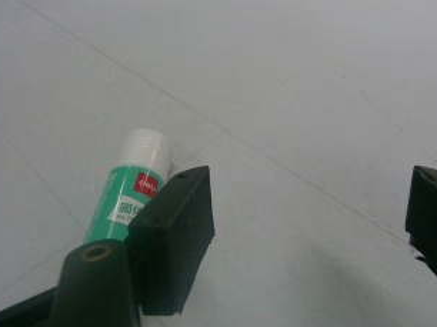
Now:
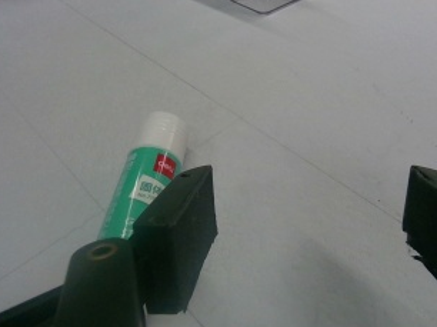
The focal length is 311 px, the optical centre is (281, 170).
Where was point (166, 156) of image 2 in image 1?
[148, 175]
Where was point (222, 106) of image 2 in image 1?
[207, 119]
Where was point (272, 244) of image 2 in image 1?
[259, 262]
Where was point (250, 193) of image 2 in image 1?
[236, 209]
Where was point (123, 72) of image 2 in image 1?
[108, 88]
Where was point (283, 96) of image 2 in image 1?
[270, 107]
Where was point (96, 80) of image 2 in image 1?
[80, 97]
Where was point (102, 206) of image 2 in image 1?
[84, 227]
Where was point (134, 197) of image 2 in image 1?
[114, 220]
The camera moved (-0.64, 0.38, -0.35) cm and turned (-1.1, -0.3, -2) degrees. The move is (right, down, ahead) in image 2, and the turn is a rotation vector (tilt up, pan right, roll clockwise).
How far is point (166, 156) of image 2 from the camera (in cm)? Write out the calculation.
In image 1: (148, 175)
Lens distortion: small
Corrected for the turn = (148, 175) rotated by (1.1, 0.3, 2) degrees = (150, 164)
Disparity in x = 150 - 166 = -16 px
Pixels from centre = 150 - 281 = -131 px
Depth = (focal length * move right - pixels from centre * move ahead) / disparity = (311 * (-0.64) - (-131) * (-0.35)) / (-16) = (-199.04 - 45.85) / (-16) = -244.89 / (-16) = 15.3 cm
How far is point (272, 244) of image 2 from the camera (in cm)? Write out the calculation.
In image 1: (259, 262)
Lens distortion: small
Corrected for the turn = (259, 262) rotated by (1.1, 0.3, 2) degrees = (258, 255)
Disparity in x = 258 - 272 = -14 px
Pixels from centre = 258 - 281 = -23 px
Depth = (focal length * move right - pixels from centre * move ahead) / disparity = (311 * (-0.64) - (-23) * (-0.35)) / (-14) = (-199.04 - 8.05) / (-14) = -207.09 / (-14) = 14.8 cm
